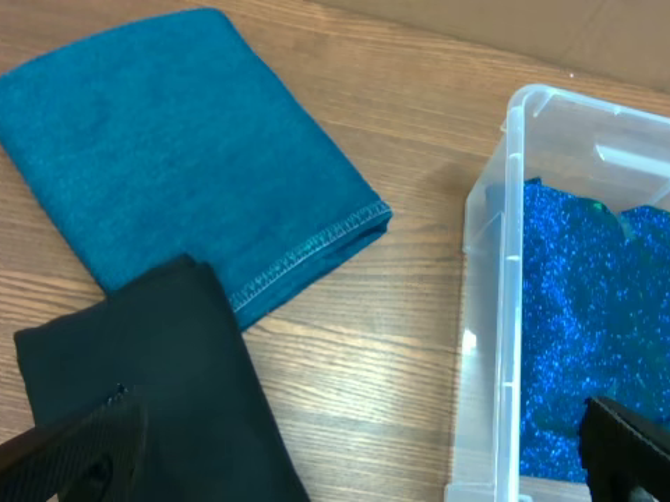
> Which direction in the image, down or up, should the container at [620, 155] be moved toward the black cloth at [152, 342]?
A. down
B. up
A.
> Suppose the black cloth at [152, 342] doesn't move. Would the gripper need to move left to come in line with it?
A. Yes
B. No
A.
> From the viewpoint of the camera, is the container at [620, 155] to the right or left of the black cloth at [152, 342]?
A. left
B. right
B.
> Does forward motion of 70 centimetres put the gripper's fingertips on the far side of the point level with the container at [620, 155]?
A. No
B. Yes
B.
